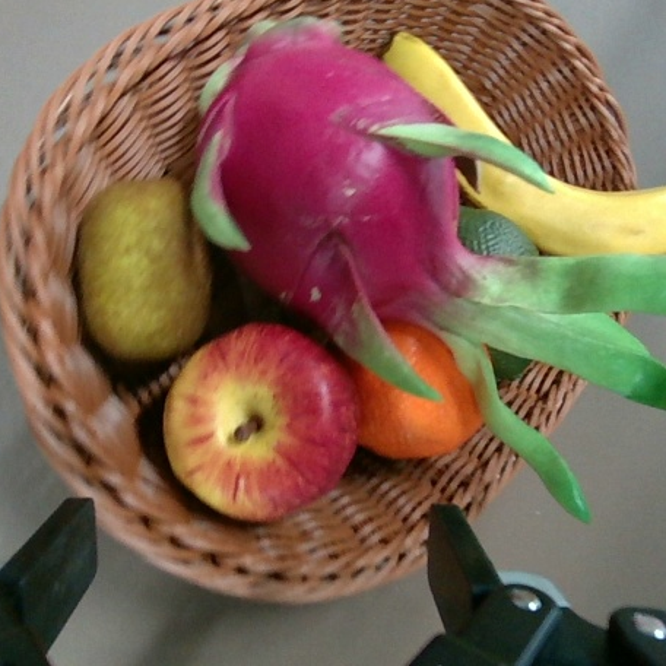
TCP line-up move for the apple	0.002 m to the left and 0.030 m up
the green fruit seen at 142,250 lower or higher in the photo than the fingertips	higher
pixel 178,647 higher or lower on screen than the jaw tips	lower
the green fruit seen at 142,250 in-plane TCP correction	0.043 m to the left and 0.084 m up
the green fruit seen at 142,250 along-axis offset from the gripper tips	0.037 m
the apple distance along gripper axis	0.039 m
